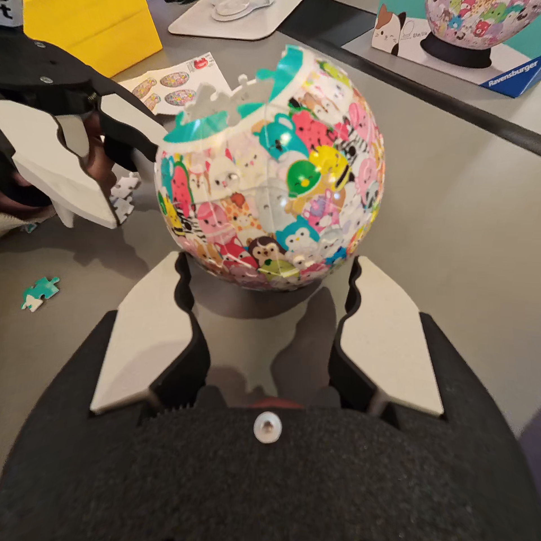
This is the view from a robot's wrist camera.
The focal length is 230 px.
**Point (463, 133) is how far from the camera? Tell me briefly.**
From where the picture was taken, point (463, 133) is about 22.6 cm away.

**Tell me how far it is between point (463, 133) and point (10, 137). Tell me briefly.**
Point (10, 137) lies at a distance from point (463, 133) of about 35.3 cm.

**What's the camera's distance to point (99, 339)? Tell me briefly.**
From the viewpoint of this photo, point (99, 339) is 7.2 cm away.

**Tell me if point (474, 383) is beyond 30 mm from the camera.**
yes

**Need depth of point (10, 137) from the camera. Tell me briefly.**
In camera coordinates, point (10, 137) has a depth of 12.1 cm.

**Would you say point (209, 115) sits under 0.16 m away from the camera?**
yes

